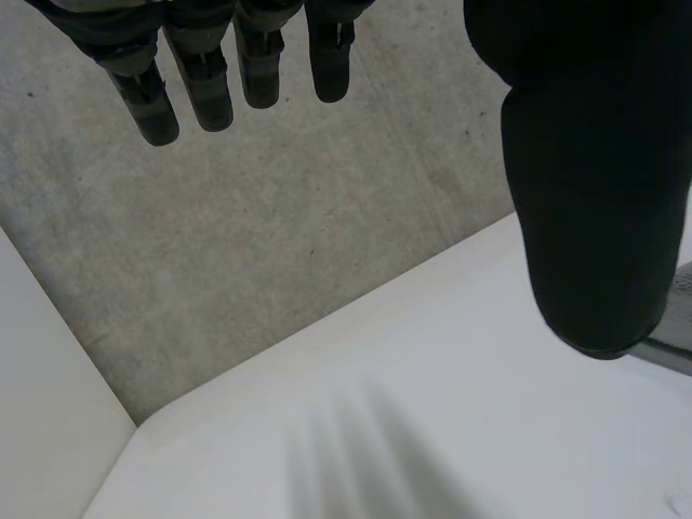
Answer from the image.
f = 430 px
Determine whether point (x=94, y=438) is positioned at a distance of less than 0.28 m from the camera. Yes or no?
No
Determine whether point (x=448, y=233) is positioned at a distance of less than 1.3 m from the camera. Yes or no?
Yes
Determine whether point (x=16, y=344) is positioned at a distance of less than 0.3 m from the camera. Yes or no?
No
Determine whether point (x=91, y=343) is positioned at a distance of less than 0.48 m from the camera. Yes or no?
No
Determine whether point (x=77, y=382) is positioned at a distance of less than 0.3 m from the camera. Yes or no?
No
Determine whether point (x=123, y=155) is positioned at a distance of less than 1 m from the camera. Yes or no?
Yes
